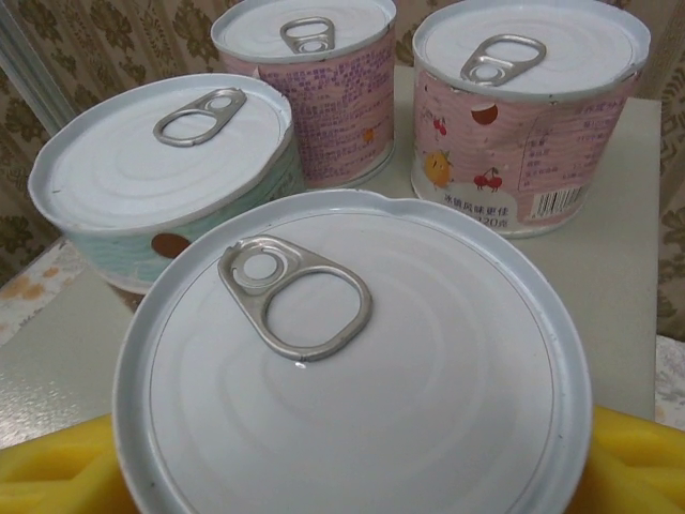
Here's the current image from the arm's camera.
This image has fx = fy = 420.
Would the pink tin at pixel column 527, row 82 be left of centre in a horizontally flipped copy of this image?
Answer:
yes
Does the pink tin at pixel column 527, row 82 lie within pixel columns width / 2 to width?
Answer:
yes
